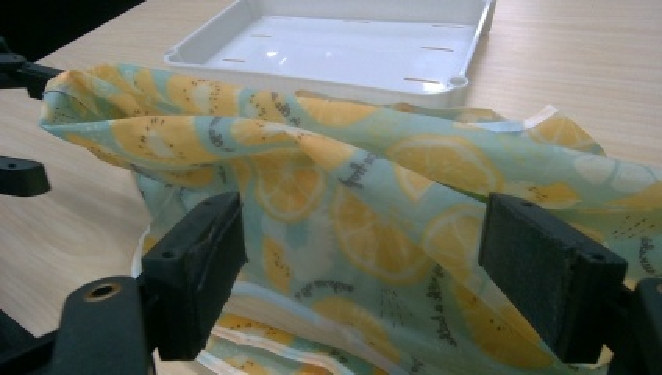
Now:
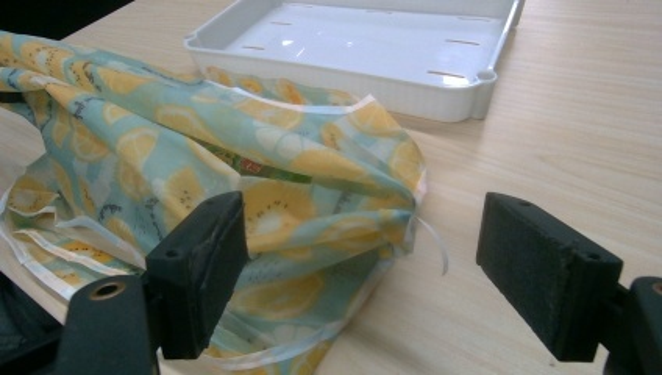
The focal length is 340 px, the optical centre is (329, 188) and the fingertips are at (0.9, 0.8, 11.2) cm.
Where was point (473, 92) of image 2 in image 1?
[447, 97]
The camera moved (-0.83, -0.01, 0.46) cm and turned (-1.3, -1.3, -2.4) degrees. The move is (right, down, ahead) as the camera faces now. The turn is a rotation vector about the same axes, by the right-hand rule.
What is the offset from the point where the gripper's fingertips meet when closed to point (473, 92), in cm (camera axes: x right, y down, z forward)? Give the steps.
Match in image 1: (447, 97)
Lens distortion: small
Without the rotation = (447, 97) rotated by (1.3, 1.3, 2.4) degrees = (460, 93)
Shift in x = 460 - 473 = -13 px
Pixels from centre = 460 - 329 = 131 px
Depth = (focal length * move right - pixels from centre * move ahead) / shift = (340 * (-0.83) - 131 * 0.46) / (-13) = (-282.2 - 60.26) / (-13) = -342.46 / (-13) = 26.3 cm
Right of the camera = (x - centre x) * depth / focal length = (473 - 329) * 26.3 / 340 = 11.1 cm
Down from the camera = (y - centre y) * depth / focal length = (92 - 188) * 26.3 / 340 = -7.4 cm
Offset = (right, down, depth) - fingertips = (11.1, -7.4, 26.3) - (0.9, 0.8, 11.2) = (10.2, -8.2, 15.1) cm
Between the fingers? no
